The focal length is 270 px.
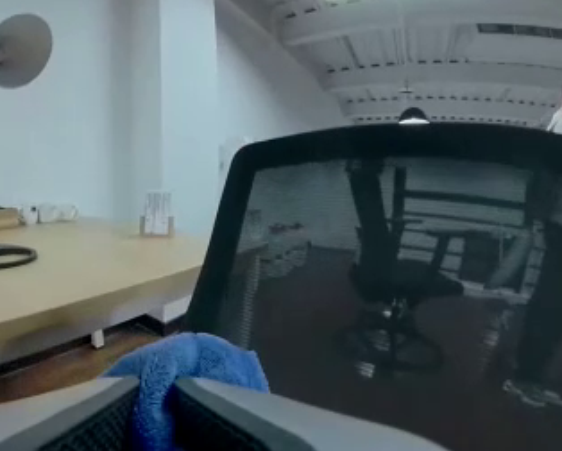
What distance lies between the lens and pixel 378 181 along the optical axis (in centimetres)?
31.7

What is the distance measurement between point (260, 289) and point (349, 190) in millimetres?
152

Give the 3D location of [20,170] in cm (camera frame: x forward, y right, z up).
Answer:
(79.7, -109.9, 27.7)

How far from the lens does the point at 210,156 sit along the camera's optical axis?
1.672 m

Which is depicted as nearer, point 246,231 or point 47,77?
point 246,231

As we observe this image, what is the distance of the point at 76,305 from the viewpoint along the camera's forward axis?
25.8 centimetres

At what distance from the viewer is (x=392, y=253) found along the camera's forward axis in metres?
0.287

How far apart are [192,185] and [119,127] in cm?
54.9

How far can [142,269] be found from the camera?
16.45 inches

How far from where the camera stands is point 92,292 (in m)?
0.292

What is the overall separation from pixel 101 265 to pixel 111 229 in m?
0.451

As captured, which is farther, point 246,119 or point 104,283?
point 246,119

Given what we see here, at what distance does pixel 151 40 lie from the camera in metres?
1.241

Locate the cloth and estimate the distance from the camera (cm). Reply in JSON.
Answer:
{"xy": [172, 374], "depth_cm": 9.2}

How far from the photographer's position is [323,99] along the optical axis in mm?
4536

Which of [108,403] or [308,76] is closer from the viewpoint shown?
[108,403]

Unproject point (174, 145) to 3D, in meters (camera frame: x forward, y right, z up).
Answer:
(1.381, -0.555, 0.452)

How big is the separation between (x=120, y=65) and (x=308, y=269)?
5.348 ft
